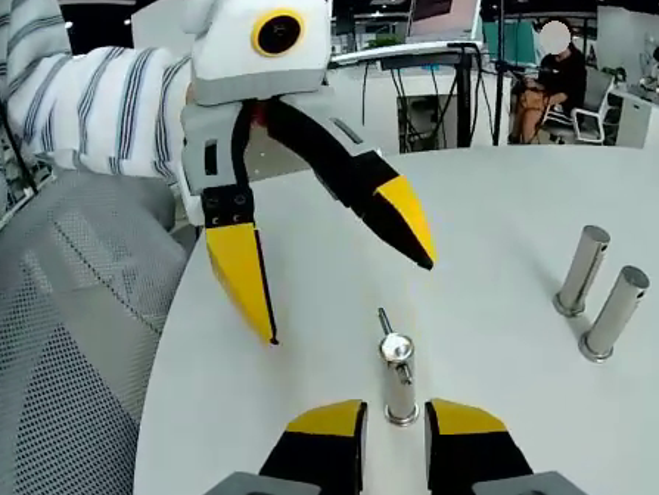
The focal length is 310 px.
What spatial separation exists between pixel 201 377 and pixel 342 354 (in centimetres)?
9.9

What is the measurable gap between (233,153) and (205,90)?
0.133 ft

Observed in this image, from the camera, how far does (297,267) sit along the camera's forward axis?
26.8 centimetres

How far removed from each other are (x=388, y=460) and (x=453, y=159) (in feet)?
1.316

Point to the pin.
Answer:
(397, 376)

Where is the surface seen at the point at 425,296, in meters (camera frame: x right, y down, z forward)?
(0.067, 0.035, 0.212)

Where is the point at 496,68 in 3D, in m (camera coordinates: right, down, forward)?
(0.881, -1.035, 1.370)

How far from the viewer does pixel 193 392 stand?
0.178 meters

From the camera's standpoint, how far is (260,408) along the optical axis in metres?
0.163

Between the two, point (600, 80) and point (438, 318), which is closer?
point (438, 318)

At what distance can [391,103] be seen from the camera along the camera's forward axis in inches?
69.51

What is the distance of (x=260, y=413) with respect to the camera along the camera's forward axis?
160mm

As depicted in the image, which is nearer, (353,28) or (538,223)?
(538,223)

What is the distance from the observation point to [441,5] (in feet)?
1.588

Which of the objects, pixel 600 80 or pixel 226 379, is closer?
pixel 226 379

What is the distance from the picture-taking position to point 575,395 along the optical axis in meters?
0.121

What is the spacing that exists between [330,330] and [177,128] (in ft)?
0.581

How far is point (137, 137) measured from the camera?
190 millimetres
